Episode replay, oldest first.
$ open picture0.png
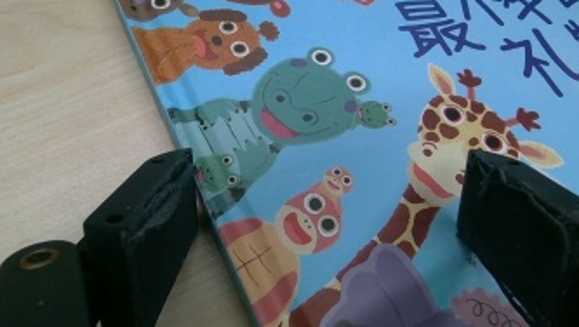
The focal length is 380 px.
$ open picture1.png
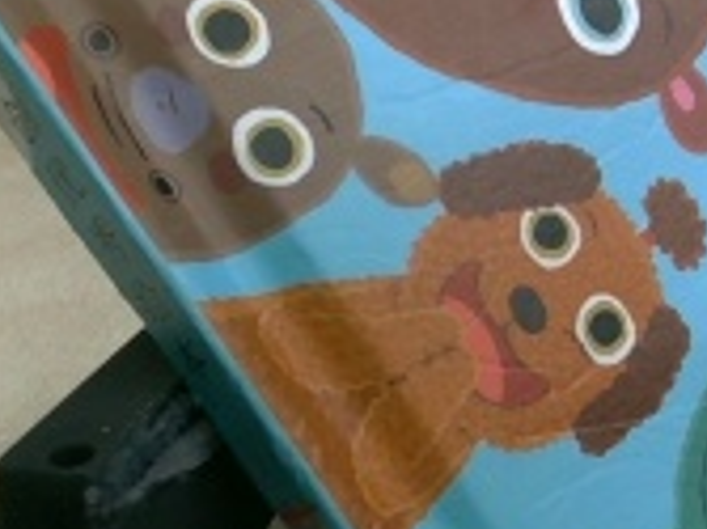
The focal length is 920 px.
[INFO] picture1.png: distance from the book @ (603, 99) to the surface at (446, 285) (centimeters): 2.3
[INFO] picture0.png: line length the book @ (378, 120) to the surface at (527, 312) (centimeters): 8.5
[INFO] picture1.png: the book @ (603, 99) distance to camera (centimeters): 8.1
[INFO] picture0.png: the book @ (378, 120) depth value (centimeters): 14.8
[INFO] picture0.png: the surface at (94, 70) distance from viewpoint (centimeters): 15.0
